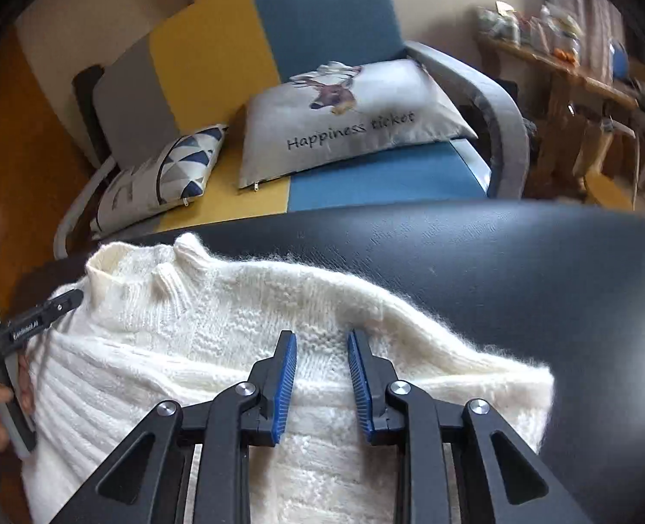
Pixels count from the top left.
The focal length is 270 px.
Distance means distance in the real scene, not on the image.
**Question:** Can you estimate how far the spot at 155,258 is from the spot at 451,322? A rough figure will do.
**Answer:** 9 inches

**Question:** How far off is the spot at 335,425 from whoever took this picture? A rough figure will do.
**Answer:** 4 inches

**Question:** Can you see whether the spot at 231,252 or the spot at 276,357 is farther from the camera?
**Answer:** the spot at 231,252

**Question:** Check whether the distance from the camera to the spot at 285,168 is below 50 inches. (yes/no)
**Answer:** yes

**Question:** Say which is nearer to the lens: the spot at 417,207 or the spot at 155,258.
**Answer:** the spot at 417,207

